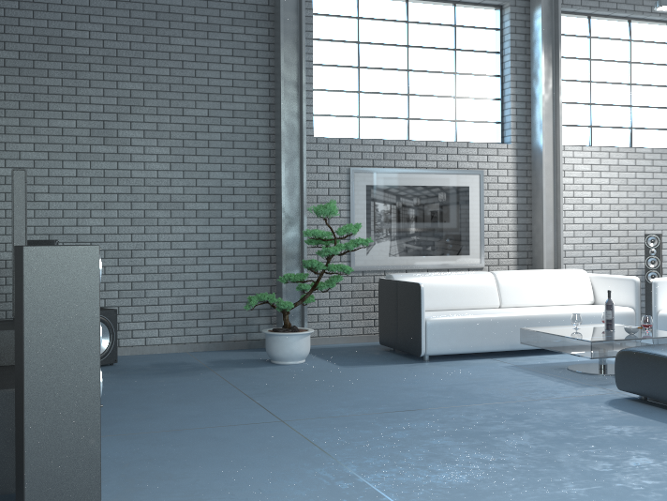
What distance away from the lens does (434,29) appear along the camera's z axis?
28.4ft

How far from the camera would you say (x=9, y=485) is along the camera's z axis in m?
3.14

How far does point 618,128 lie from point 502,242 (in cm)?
208

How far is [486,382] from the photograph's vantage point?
6027 mm

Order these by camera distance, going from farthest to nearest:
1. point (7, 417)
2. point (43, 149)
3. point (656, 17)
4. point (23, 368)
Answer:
point (656, 17), point (43, 149), point (7, 417), point (23, 368)

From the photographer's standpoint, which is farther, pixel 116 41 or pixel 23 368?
pixel 116 41

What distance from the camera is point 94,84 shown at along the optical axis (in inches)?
286

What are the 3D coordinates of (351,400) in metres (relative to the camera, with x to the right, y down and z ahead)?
(0.12, 0.96, 5.40)

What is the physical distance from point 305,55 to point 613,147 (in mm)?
3660

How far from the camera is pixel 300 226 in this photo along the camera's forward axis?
7.74 metres

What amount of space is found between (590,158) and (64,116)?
552cm

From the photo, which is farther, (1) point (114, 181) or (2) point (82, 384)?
(1) point (114, 181)

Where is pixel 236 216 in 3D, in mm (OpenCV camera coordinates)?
(-909, -320, 7749)

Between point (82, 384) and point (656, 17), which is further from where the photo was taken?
point (656, 17)

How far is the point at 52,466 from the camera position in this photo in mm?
2635

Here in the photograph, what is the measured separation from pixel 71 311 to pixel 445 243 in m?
6.18

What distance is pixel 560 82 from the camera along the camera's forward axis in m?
8.62

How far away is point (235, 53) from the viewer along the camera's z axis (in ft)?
25.3

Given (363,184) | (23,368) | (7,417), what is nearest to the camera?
(23,368)

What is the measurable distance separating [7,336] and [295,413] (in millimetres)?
1899

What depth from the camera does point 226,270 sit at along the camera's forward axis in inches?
304

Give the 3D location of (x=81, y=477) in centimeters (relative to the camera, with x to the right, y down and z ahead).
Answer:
(-81, 73, 268)

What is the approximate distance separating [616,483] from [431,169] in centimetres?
515
